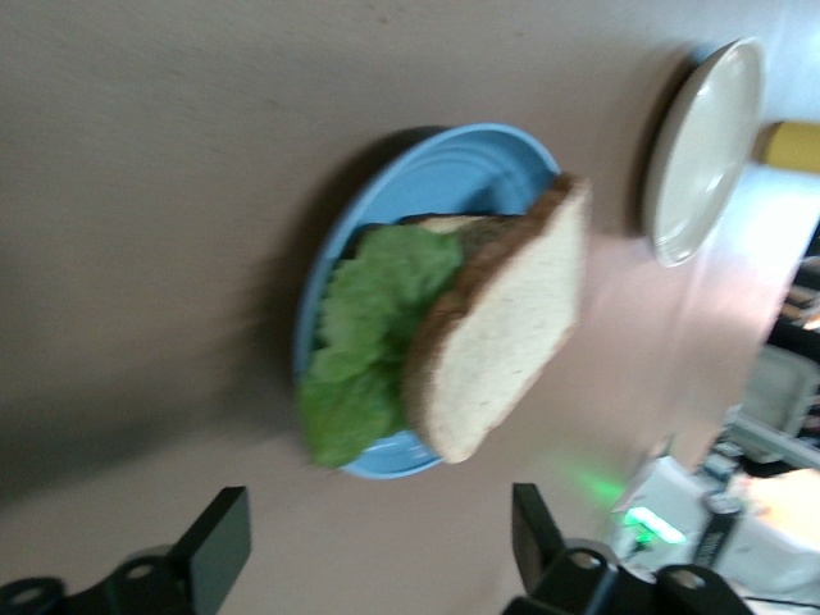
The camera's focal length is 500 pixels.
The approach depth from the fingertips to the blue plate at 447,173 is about 9.8 centimeters.
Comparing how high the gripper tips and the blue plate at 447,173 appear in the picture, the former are lower.
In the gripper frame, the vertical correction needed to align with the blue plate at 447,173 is 12.4 centimeters up.
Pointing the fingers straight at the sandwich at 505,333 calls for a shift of 5.3 centimeters to the right and 4.6 centimeters up.
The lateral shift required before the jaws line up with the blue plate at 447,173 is 2.7 centimeters to the right.
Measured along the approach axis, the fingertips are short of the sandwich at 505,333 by 7.6 centimeters.
